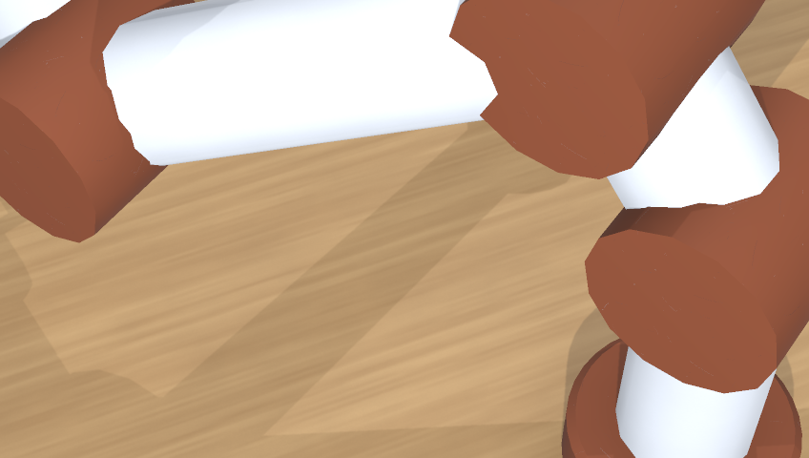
Assess if the surface at (280, 136) is at a larger distance from the camera than the surface at (484, 293). Write 1 for yes and 0 for no.
=> 0
From this vantage point, how far off is the surface at (0, 166)?
=> 66.2 centimetres
Depth reading at the surface at (611, 430)?
=> 72.8 centimetres
Check: the surface at (680, 457) nearer than 56 centimetres to camera? Write 1 for yes and 0 for no.
=> 0
At what distance from the camera does the surface at (606, 190) appear?
=> 86.2 centimetres
